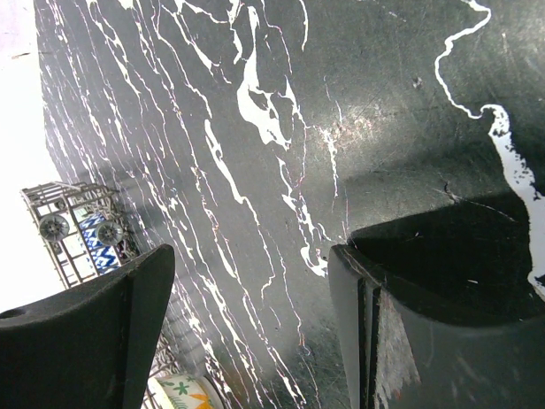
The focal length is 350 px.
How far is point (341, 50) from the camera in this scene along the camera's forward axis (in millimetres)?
115

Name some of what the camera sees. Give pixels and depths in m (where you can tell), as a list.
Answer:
- yellow bowl (186, 397): 0.410 m
- rack (62, 194)

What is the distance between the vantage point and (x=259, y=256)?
211 mm

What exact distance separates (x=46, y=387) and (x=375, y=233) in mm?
109

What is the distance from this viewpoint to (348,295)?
12.4cm

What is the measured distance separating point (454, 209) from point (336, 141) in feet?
0.156

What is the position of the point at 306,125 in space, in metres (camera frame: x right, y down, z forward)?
(0.014, -0.032, 0.140)

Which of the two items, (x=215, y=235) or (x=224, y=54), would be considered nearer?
(x=224, y=54)

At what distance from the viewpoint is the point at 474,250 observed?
0.342 feet

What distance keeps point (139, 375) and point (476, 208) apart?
0.372 feet

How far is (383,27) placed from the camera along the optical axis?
0.101 m

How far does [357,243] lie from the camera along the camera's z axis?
0.142 meters

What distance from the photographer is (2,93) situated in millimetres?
616

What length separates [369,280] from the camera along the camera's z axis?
0.102 m

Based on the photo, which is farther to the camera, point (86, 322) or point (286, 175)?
point (286, 175)

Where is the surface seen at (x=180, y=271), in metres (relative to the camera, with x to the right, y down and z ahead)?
(-0.093, 0.068, 0.352)

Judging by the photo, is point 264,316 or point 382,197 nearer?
point 382,197

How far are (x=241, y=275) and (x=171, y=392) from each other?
0.269 m
